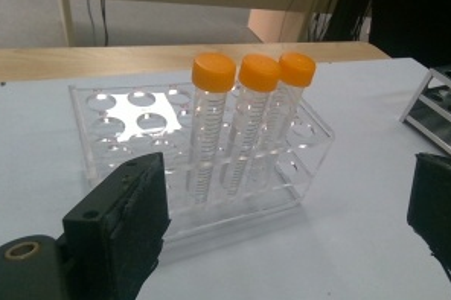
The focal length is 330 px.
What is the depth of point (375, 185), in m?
0.312
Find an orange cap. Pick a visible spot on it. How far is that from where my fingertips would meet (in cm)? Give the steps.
Where the fingertips would meet: at (284, 186), depth ~ 11.2 cm
Orange cap: at (215, 66), depth ~ 15.6 cm
Forward = object depth - fingertip depth = 15.6 - 11.2 = 4.4 cm
Right of the fingertips ~ -2.8 cm
Down from the fingertips ~ -5.4 cm
Total distance = sqrt(forward**2 + right**2 + down**2) = sqrt(4.4**2 + (-2.8)**2 + (-5.4)**2) = 7.5 cm
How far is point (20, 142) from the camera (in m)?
0.252
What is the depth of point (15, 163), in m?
0.236
